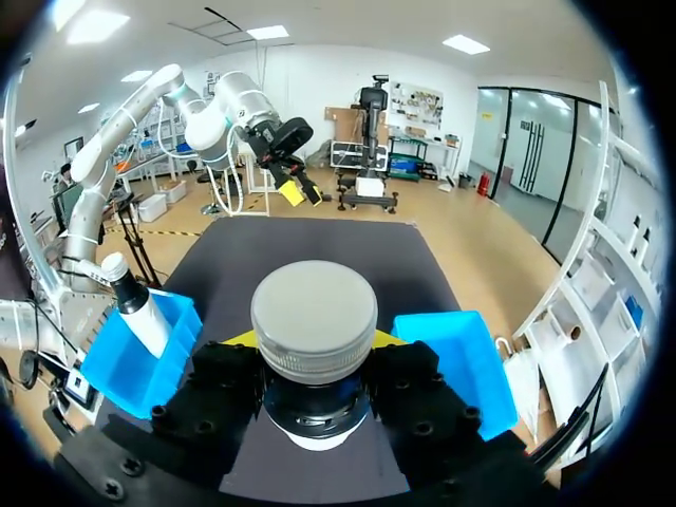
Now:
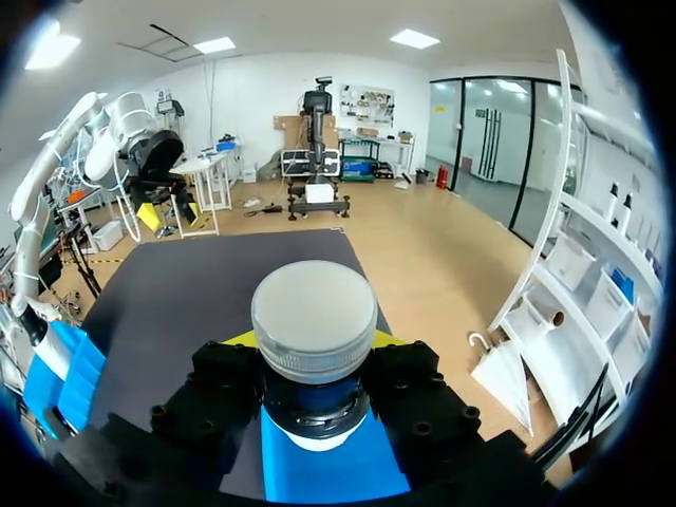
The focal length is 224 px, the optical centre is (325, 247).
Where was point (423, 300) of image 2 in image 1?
[458, 300]
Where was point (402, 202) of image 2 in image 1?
[445, 204]
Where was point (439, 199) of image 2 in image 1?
[480, 205]
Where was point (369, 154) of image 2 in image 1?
[416, 154]
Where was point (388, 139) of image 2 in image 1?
[435, 141]
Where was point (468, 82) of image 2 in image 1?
[515, 93]
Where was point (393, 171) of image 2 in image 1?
[437, 173]
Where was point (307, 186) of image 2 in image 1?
[359, 179]
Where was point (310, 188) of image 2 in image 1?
[361, 181]
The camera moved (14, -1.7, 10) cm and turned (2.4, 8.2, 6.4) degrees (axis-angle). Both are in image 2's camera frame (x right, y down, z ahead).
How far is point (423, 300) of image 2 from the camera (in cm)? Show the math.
Match in image 1: (458, 300)
Lens distortion: too large to triangulate
Depth ≈ 146.3 cm
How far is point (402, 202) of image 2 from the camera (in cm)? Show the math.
Match in image 1: (445, 204)
Lens distortion: too large to triangulate
Depth ≈ 302.3 cm
